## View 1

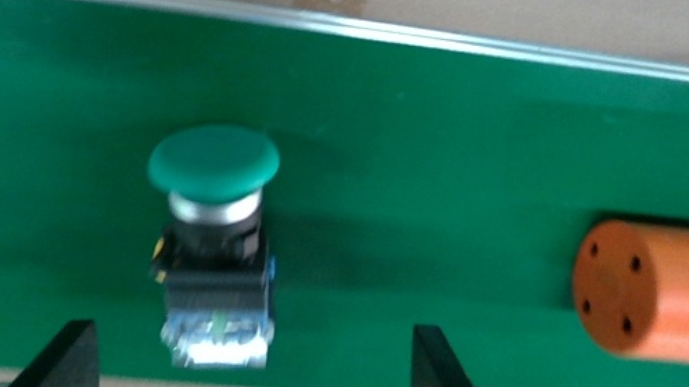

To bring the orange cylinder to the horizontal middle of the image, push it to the left.
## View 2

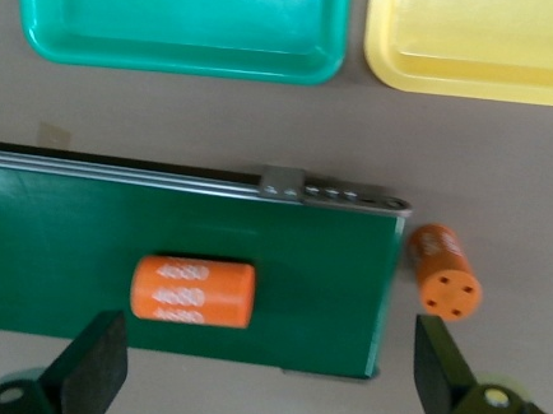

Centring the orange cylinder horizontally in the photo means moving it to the right.
